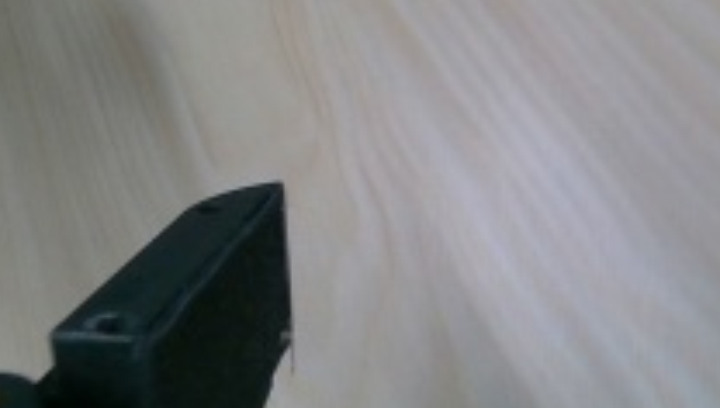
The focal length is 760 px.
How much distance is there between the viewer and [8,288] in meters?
0.179

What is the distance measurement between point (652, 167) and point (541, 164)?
1.02 inches

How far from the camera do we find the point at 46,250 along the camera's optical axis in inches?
7.21

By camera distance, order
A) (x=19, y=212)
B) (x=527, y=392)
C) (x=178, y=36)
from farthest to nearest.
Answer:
(x=178, y=36) > (x=19, y=212) > (x=527, y=392)

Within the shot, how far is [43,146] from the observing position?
0.200 m

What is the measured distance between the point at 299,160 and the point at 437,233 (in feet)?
0.130

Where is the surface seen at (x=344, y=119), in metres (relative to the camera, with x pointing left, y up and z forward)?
(0.003, 0.021, 0.190)

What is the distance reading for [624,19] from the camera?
0.194m

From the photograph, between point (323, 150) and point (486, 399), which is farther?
point (323, 150)

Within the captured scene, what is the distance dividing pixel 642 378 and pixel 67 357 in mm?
111

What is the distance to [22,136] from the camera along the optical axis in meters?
0.203

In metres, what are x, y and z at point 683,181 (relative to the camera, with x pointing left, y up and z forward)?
(-0.074, 0.005, 0.164)

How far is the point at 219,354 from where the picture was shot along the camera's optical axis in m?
0.079

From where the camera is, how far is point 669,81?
18.0cm

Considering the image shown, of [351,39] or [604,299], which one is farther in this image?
[351,39]

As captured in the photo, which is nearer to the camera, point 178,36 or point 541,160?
point 541,160

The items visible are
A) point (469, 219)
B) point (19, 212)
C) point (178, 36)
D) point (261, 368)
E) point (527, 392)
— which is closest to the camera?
point (261, 368)

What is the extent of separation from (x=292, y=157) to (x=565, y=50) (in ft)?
0.248

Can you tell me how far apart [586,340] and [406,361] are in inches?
1.44

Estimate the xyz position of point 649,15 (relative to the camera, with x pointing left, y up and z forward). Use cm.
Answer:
(-7.8, 5.1, 19.3)

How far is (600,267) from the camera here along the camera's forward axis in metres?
0.156

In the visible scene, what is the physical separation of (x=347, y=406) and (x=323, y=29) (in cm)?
10.5

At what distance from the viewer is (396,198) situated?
0.174 m
